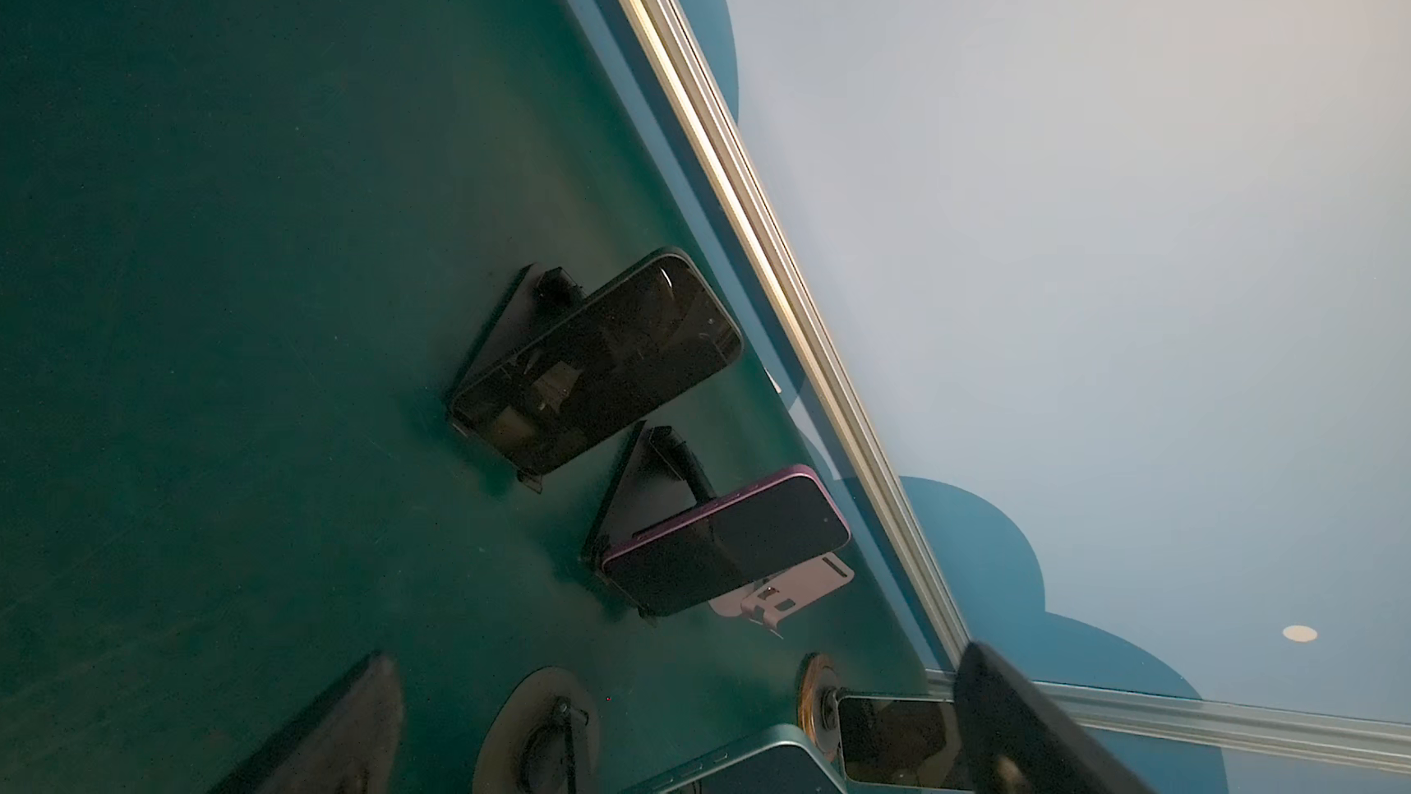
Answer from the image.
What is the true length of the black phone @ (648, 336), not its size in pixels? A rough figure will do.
15 cm

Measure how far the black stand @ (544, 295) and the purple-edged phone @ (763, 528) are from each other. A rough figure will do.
19 cm

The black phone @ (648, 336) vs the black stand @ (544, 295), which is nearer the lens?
the black phone

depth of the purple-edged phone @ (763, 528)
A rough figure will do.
32 cm

